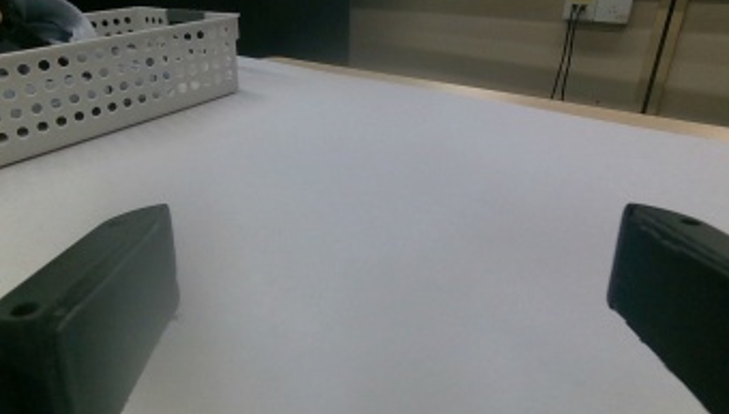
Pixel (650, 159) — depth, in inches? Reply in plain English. Pixel (650, 159) lies at roughly 13.5 inches from the camera.
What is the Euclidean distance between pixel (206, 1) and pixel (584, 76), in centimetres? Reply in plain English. The 3D distance between pixel (206, 1) and pixel (584, 76) comes to 108.6 centimetres.
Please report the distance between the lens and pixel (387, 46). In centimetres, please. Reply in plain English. Along the camera's viewing axis, pixel (387, 46) is 174.5 centimetres out.
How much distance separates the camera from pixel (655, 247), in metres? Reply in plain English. Pixel (655, 247) has a depth from the camera of 0.084 metres.
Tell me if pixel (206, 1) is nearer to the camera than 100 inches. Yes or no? yes
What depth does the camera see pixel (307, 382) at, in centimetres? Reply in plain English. Pixel (307, 382) has a depth from the camera of 18.2 centimetres.
